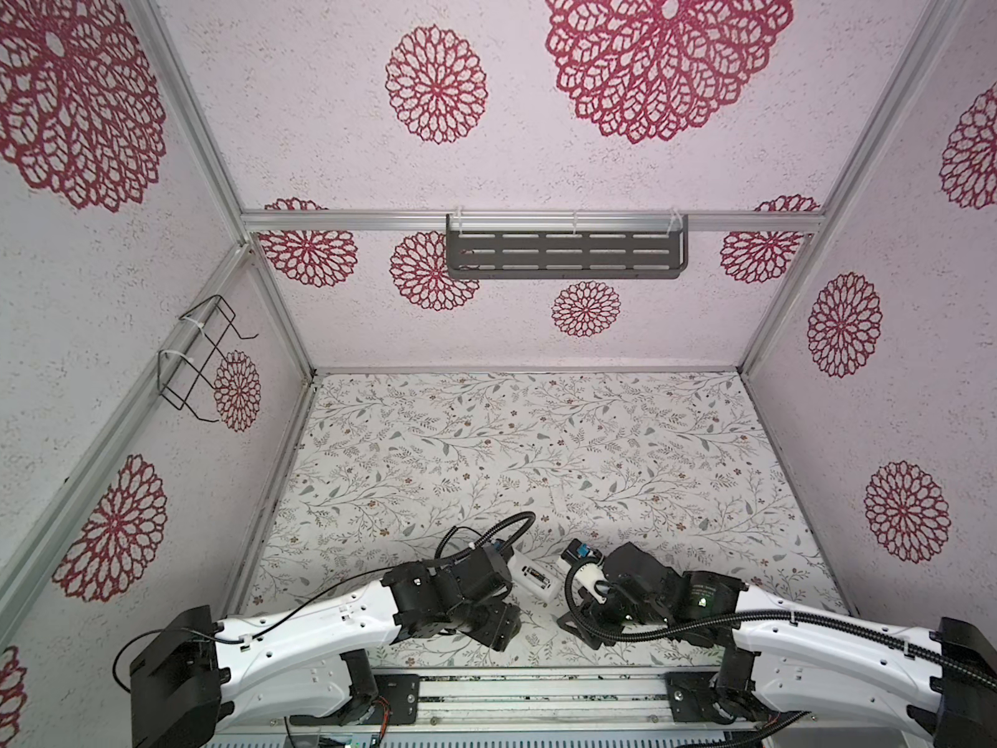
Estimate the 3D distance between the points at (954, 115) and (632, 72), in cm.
48.6
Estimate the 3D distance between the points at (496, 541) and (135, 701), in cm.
44.4
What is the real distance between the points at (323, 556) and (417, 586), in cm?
43.4
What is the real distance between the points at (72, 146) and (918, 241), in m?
1.256
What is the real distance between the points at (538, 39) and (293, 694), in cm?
98.8
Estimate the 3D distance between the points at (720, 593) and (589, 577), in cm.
18.9
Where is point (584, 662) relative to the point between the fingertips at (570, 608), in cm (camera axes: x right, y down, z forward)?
2.8, 10.3, 2.3
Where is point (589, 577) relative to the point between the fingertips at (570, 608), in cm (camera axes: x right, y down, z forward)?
1.7, -7.9, -7.9
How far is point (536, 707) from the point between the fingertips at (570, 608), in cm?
16.4
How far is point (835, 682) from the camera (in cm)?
55.5
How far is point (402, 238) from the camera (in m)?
0.997
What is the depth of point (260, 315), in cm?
106.9
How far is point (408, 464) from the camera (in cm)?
105.3
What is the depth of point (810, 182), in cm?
91.4
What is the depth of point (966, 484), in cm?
69.0
